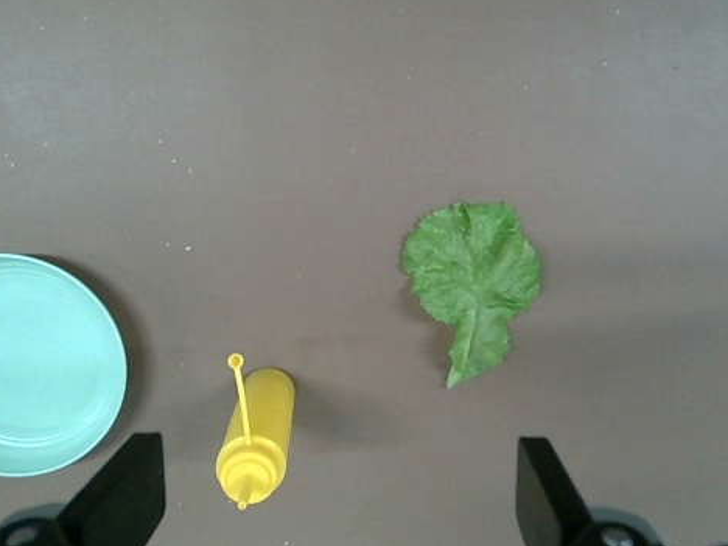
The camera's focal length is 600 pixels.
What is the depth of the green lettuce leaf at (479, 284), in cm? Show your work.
Real span ≈ 14.2 cm
Edge pixels: (451, 208), (505, 354)
Apparent span = sqrt((505 - 451)^2 + (354 - 208)^2) = 156 px
Distance = focal length * real span / apparent span = 600 * 14.2 / 156 = 54.6 cm
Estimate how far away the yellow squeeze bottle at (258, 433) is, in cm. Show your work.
Real span ≈ 4.6 cm
Edge pixels: (227, 430), (290, 437)
Apparent span = sqrt((290 - 227)^2 + (437 - 430)^2) = 63 px
Distance = focal length * real span / apparent span = 600 * 4.6 / 63 = 43.8 cm
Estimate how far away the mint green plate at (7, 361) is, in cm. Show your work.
Real span ≈ 19.7 cm
Edge pixels: (7, 254), (7, 475)
Apparent span = 475 - 254 = 221 px
Distance = focal length * real span / apparent span = 600 * 19.7 / 221 = 53.5 cm
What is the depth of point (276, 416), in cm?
45.4
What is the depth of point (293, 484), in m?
0.565
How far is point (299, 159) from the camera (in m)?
0.525
